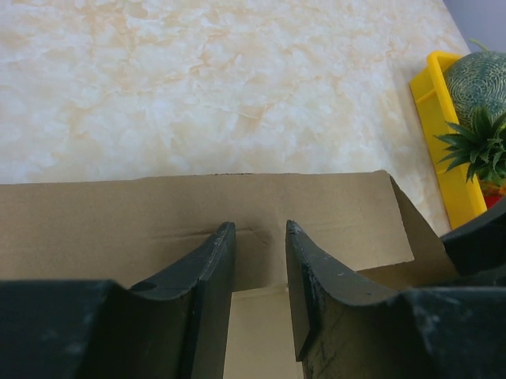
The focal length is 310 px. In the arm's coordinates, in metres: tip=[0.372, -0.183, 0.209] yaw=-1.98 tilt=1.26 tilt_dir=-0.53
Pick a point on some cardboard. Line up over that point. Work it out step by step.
Cardboard: pixel (120, 230)
Spot straight below the gripper: (253, 233)
Gap right in the image ≈ -0.063 m
Gap up in the image ≈ -0.003 m
Image right, in the arm's axes = (cos(yaw), sin(yaw)) = (cos(-1.98), sin(-1.98)) = (-0.398, -0.917)
Image up, in the arm's axes = (-sin(yaw), cos(yaw)) = (0.917, -0.398)
Move = gap right · image right + gap up · image up = -0.063 · (-0.398, -0.917) + (-0.003) · (0.917, -0.398) = (0.022, 0.059) m
Target = tip + move = (0.372, -0.183) + (0.022, 0.059) = (0.394, -0.124) m
Length of the move = √(0.022² + 0.059²) = 0.063 m
Lined up already (within 0.02 m)? 0.063 ≥ 0.02, so no
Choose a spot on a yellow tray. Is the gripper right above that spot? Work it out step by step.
Yellow tray: pixel (462, 197)
Spot straight below the gripper: (253, 233)
Gap right in the image ≈ 0.363 m
Gap up in the image ≈ 0.113 m
Image right, in the arm's axes = (cos(yaw), sin(yaw)) = (cos(-1.98), sin(-1.98)) = (-0.398, -0.917)
Image up, in the arm's axes = (-sin(yaw), cos(yaw)) = (0.917, -0.398)
Move = gap right · image right + gap up · image up = 0.363 · (-0.398, -0.917) + 0.113 · (0.917, -0.398) = (-0.041, -0.378) m
Target = tip + move = (0.372, -0.183) + (-0.041, -0.378) = (0.331, -0.561) m
Length of the move = √((-0.041)² + (-0.378)²) = 0.380 m
Lined up (within 0.02 m)? 0.380 ≥ 0.02, so no
